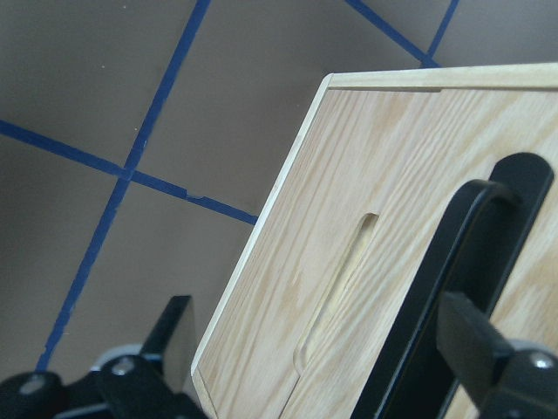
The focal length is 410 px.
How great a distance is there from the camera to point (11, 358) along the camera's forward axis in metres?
0.348

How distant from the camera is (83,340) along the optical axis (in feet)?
1.214

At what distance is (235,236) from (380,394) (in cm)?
25.2

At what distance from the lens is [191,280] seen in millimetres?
399

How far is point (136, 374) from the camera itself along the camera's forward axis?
0.097 metres

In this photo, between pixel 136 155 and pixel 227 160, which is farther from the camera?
pixel 227 160

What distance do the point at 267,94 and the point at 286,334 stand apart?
214mm

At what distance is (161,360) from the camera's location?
0.109m

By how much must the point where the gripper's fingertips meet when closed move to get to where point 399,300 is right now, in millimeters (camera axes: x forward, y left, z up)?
(69, -52, -13)

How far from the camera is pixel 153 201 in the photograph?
1.190 feet

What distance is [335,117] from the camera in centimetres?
35.8

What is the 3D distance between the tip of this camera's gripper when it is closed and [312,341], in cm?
13.3

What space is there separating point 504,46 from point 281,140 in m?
0.309

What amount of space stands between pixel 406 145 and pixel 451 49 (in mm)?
254

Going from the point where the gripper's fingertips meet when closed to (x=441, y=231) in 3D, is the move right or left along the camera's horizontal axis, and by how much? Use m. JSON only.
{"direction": "right", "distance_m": 0.056}

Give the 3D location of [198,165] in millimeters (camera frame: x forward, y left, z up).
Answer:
(371, 80, 39)

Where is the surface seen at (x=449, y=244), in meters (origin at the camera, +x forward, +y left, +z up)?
(0.172, -0.069, -0.015)

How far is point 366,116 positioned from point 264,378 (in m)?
0.217

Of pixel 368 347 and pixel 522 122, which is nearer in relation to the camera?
pixel 522 122

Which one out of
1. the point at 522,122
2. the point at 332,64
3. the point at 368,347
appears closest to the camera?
the point at 522,122

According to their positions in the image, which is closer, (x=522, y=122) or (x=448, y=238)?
(x=448, y=238)

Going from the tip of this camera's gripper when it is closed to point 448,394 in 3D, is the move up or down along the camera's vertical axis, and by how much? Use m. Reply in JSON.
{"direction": "down", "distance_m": 0.048}

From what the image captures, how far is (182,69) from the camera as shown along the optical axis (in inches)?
13.51

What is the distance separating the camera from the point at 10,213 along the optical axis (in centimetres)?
31.8

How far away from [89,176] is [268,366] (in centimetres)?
21.0

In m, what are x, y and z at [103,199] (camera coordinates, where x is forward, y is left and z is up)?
(0.345, 0.155, 0.007)

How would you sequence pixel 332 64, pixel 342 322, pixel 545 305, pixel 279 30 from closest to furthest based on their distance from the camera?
pixel 545 305, pixel 342 322, pixel 279 30, pixel 332 64
